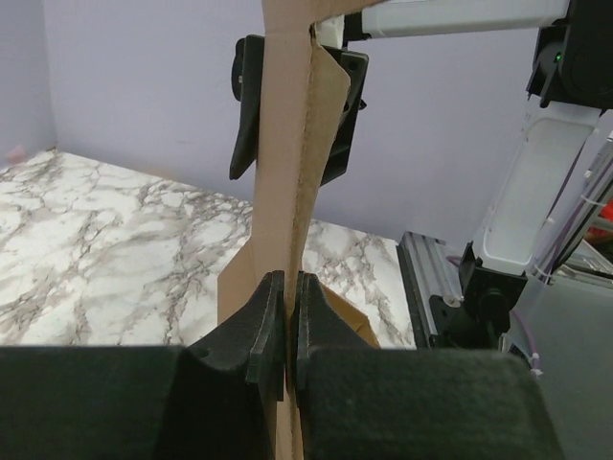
The distance between the camera and point (106, 376) comes out to 32 mm.
Point (106, 376) and point (436, 338) are 553 mm apart.
Of point (381, 322) and point (460, 147), the shallower in depth is point (381, 322).
Depth comparison of point (124, 126) and point (436, 338): the farther is point (124, 126).
From where the picture was taken, point (384, 192) is about 756 mm away.
